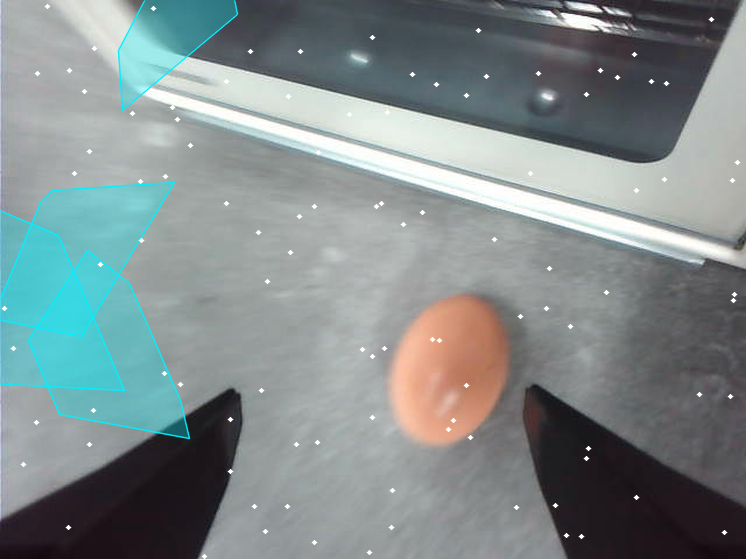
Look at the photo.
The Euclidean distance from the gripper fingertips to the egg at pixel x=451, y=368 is 0.071 m.
